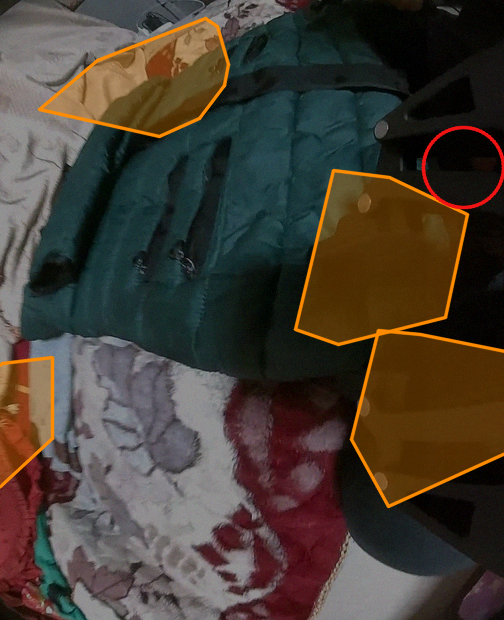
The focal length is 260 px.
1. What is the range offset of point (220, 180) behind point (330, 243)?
The gap is 53mm.
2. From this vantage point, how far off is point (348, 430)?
About 123mm.
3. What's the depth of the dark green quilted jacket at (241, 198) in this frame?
132mm, roughly.
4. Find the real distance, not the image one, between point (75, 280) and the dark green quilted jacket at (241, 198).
Roughly 187mm.
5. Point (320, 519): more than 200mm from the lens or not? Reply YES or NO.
NO
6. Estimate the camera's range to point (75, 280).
Depth: 209mm.
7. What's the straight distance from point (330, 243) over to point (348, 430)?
Roughly 100mm in a straight line.
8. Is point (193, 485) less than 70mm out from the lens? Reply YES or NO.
NO
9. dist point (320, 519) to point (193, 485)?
88mm or so.
